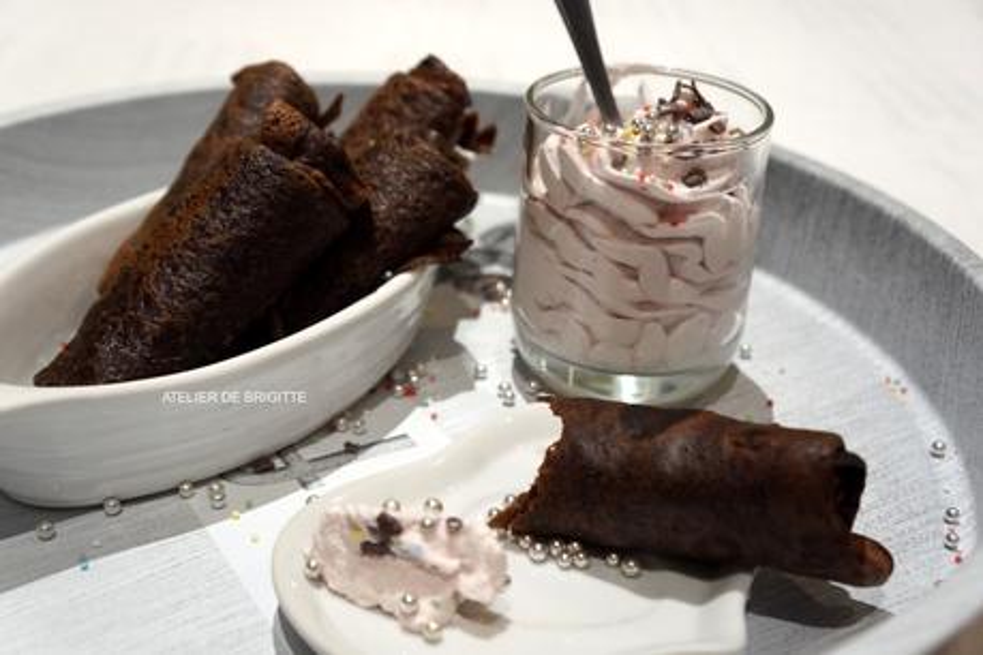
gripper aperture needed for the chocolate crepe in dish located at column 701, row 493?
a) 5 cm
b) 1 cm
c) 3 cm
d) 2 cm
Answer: c)
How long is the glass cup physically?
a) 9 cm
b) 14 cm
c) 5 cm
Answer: a)
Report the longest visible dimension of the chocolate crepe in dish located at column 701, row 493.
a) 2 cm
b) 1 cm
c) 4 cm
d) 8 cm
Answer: d)
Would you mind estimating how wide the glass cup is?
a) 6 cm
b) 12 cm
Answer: a)
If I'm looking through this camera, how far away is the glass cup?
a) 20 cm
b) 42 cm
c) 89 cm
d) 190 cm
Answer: b)
